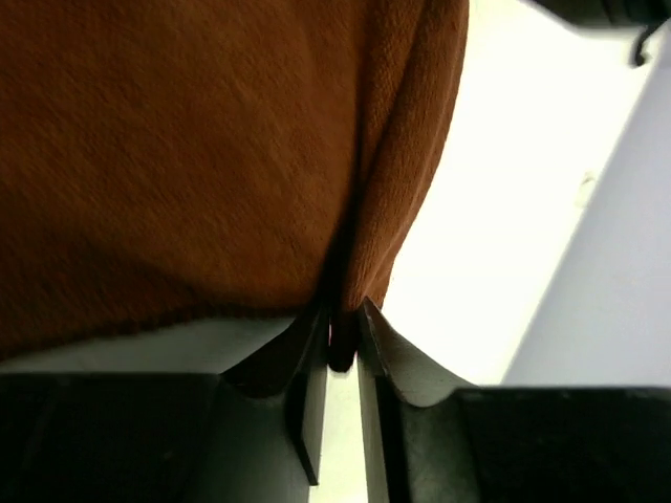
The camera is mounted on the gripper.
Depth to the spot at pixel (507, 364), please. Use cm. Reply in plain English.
The spot at pixel (507, 364) is at a depth of 50.9 cm.
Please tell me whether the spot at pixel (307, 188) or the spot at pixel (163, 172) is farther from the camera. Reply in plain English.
Out of the spot at pixel (307, 188) and the spot at pixel (163, 172), the one further from the camera is the spot at pixel (307, 188).
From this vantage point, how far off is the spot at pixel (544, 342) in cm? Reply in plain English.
The spot at pixel (544, 342) sits 57.1 cm from the camera.
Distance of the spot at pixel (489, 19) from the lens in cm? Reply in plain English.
The z-distance from the camera to the spot at pixel (489, 19) is 17.5 cm.
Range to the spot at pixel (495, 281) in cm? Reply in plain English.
The distance from the camera to the spot at pixel (495, 281) comes out to 33.0 cm.
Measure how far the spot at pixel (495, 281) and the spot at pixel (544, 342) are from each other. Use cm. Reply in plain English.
The real-world distance between the spot at pixel (495, 281) and the spot at pixel (544, 342) is approximately 30.5 cm.
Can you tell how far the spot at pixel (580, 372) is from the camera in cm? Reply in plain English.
From the lens, the spot at pixel (580, 372) is about 54.1 cm away.
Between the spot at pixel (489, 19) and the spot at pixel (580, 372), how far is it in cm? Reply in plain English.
Taking depth into account, the spot at pixel (580, 372) and the spot at pixel (489, 19) are 51.1 cm apart.
